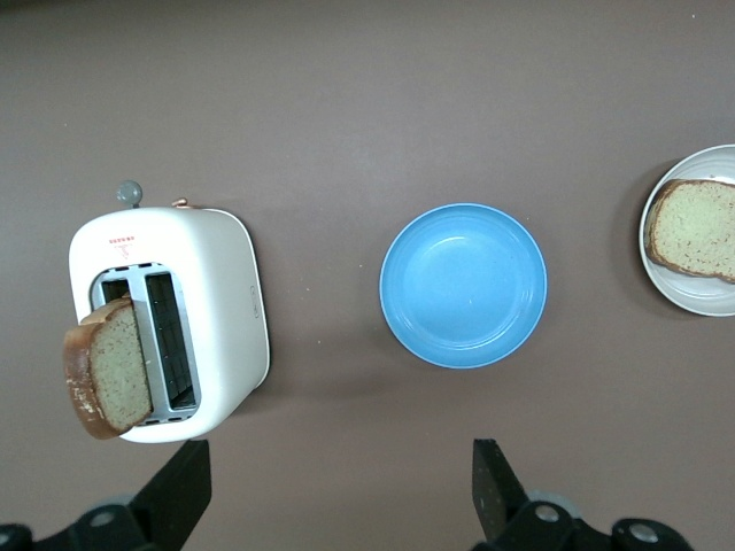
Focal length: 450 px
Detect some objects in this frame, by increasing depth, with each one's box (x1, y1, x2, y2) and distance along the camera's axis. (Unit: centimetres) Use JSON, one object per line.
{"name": "bread slice", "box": [63, 296, 153, 440], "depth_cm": 35.7}
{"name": "white toaster", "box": [69, 185, 270, 443], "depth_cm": 40.1}
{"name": "bread slice", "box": [644, 179, 735, 282], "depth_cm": 51.8}
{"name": "white plate", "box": [639, 145, 735, 317], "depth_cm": 53.4}
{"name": "blue plate", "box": [380, 203, 547, 368], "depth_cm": 54.7}

